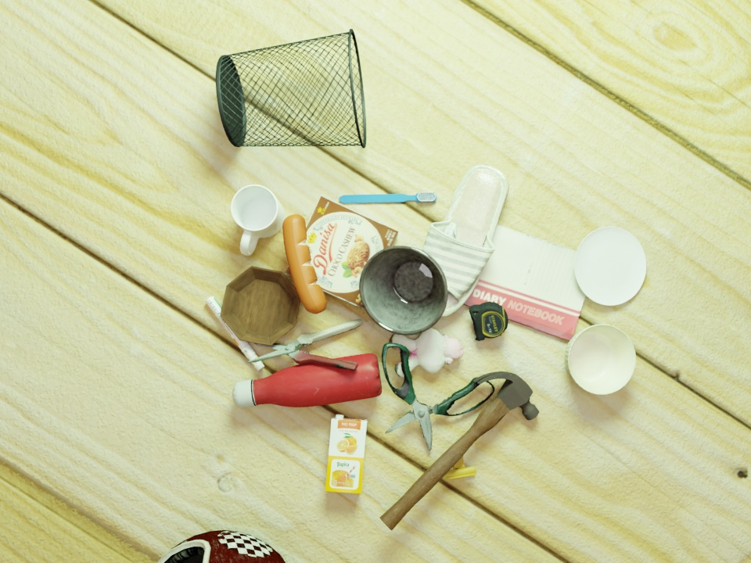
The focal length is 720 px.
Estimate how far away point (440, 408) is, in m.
1.18
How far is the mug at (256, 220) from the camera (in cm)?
117.0
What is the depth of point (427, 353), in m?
1.18
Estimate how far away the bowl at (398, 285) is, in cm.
115.3
